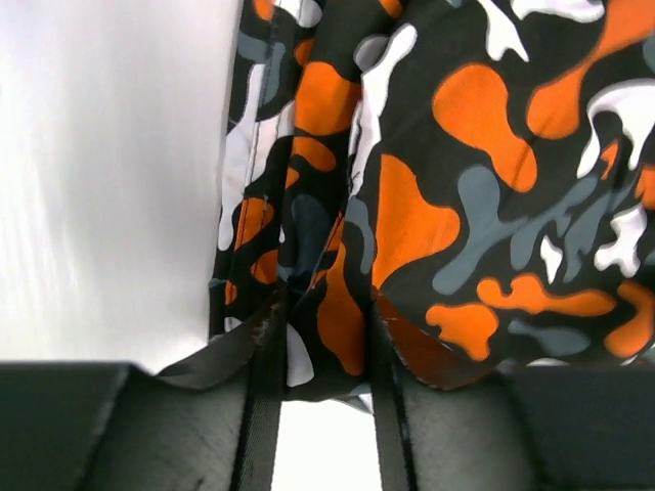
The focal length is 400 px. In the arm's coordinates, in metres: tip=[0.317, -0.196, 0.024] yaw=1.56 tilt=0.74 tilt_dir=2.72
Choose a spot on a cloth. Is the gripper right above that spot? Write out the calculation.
Cloth: pixel (442, 158)
Where the gripper would land: (324, 292)
Error right in the image ≈ 0.046 m
Error up in the image ≈ 0.050 m
Image right, in the arm's axes = (cos(yaw), sin(yaw)) = (cos(1.56), sin(1.56)) = (0.011, 1.000)
Image up, in the arm's axes = (-sin(yaw), cos(yaw)) = (-1.000, 0.011)
Move = error right · image right + error up · image up = 0.046 · (0.011, 1.000) + 0.050 · (-1.000, 0.011) = (-0.049, 0.047) m
Target = tip + move = (0.317, -0.196) + (-0.049, 0.047) = (0.268, -0.149) m
Length of the move = √((-0.049)² + 0.047²) = 0.068 m
Lined up (within 0.02 m)? 0.068 ≥ 0.02, so no
